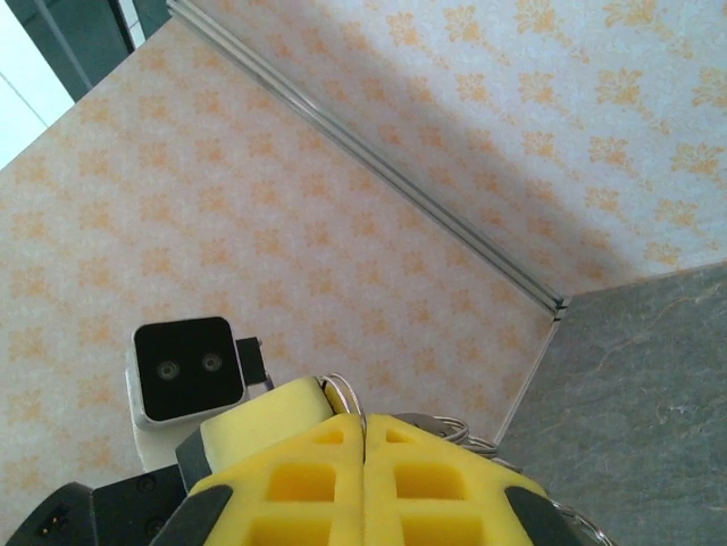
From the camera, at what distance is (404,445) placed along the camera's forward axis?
0.076 m

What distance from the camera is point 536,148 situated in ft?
2.078

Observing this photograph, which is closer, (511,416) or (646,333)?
(646,333)

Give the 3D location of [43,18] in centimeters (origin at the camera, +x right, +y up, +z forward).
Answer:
(-158.7, 122.4, 215.7)

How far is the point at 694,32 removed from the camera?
0.408 meters

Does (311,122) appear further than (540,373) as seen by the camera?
Yes

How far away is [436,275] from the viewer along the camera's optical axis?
0.881 meters

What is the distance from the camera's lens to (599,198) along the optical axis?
2.098 ft

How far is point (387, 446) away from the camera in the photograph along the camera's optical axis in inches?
2.99

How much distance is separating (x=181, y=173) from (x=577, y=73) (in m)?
0.640

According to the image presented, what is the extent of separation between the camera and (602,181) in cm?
61.0

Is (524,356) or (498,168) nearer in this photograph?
(498,168)

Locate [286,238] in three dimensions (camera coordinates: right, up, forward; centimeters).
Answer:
(-14.9, 5.7, 81.5)

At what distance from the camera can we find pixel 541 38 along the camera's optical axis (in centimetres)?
49.7

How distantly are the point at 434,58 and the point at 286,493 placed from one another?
636mm

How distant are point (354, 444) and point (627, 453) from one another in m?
0.579

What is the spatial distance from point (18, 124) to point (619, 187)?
269.3 cm
